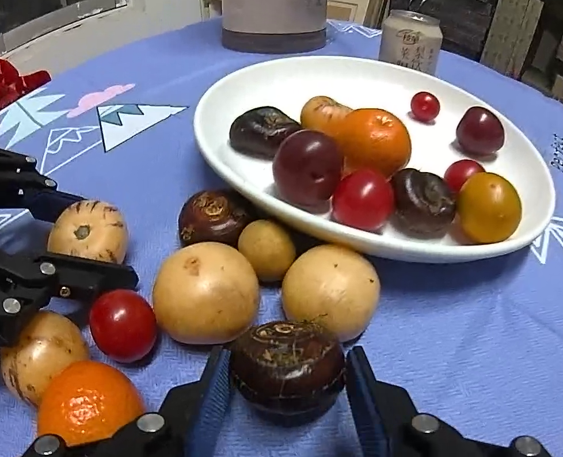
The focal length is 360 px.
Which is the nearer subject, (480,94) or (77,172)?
(77,172)

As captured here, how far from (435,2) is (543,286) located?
51.24 inches

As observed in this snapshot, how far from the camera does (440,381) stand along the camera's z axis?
13.3 cm

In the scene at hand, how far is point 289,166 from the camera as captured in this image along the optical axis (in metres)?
0.18

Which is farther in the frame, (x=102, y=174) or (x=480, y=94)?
(x=480, y=94)

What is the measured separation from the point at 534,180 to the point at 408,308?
150mm

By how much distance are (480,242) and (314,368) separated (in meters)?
0.12

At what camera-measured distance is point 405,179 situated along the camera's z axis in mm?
178

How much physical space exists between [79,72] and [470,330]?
0.54 m

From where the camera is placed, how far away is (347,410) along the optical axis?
0.415 feet

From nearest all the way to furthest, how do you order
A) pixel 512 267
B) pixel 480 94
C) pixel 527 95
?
pixel 512 267 < pixel 480 94 < pixel 527 95

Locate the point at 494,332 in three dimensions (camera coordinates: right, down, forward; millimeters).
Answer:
(108, 50, 150)

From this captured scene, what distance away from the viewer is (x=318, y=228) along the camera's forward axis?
148 mm

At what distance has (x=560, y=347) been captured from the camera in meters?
0.14

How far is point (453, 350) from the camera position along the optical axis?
5.68 inches

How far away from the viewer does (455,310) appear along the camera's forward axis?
0.524ft

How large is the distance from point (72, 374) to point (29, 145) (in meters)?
0.30

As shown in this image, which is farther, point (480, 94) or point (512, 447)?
point (480, 94)

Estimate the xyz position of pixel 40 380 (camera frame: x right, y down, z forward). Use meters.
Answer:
(-0.092, 0.054, 0.101)

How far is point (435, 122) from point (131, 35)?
1351mm

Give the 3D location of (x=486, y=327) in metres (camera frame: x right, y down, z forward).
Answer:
(0.104, 0.048, 0.152)

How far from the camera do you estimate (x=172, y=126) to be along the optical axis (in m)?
0.29

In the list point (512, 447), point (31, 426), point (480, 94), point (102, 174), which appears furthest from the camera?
point (480, 94)
